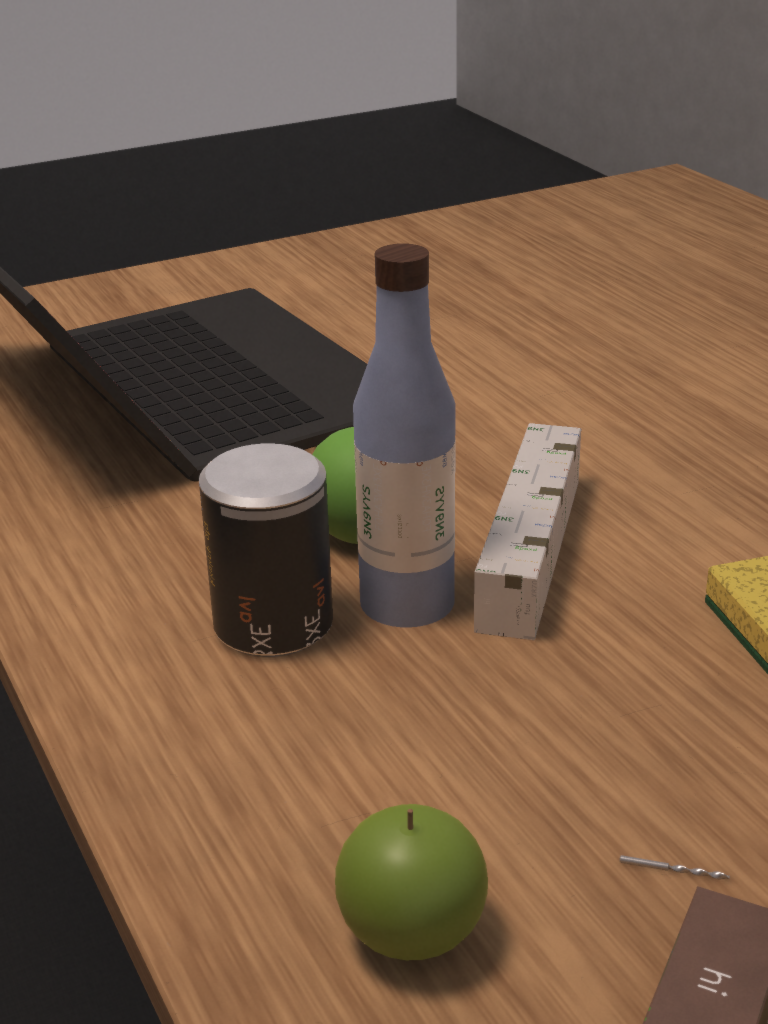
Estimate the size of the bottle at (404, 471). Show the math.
Real size ≈ 23.5 cm
Opposite edges: (404, 244), (404, 626)
Apparent size = 626 − 244 = 382 px
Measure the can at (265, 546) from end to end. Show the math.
Real size ≈ 12.7 cm
Opposite edges: (261, 444), (271, 656)
Apparent size = √((271 − 261)² + (656 − 444)²) = 212 px
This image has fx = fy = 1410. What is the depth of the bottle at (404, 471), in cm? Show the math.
Distance = focal length × real size ÷ apparent size = 1410 × 23.5 ÷ 382 = 86.7 cm
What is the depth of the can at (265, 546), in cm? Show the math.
Distance = focal length × real size ÷ apparent size = 1410 × 12.7 ÷ 212 = 84.5 cm
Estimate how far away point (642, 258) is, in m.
1.417
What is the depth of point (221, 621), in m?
0.846
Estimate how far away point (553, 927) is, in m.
0.659
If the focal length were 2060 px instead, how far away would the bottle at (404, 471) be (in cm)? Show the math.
Distance = focal length × real size ÷ apparent size = 2060 × 23.5 ÷ 382 = 126.7 cm
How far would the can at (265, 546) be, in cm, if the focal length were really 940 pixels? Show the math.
Distance = focal length × real size ÷ apparent size = 940 × 12.7 ÷ 212 = 56.3 cm
